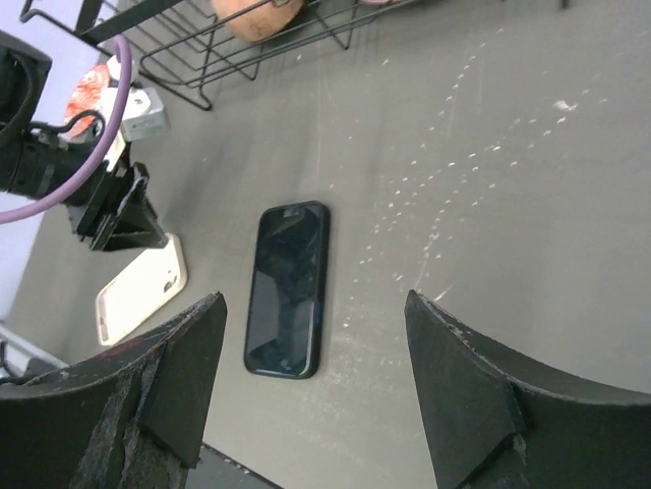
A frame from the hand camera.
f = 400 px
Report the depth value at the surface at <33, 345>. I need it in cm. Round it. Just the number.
59
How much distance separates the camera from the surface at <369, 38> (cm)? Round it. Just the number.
38
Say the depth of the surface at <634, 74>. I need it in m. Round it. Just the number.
0.25
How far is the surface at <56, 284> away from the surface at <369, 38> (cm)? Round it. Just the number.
56
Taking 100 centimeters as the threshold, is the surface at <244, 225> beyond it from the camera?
nope
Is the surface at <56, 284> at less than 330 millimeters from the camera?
nope
